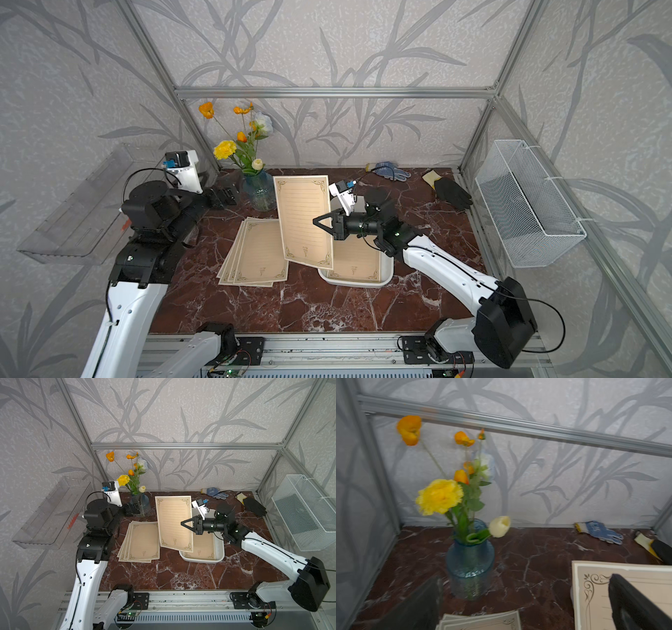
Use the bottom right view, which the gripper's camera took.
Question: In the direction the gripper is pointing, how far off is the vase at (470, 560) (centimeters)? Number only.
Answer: 21.9

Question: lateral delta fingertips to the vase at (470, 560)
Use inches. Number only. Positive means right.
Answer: -5.2

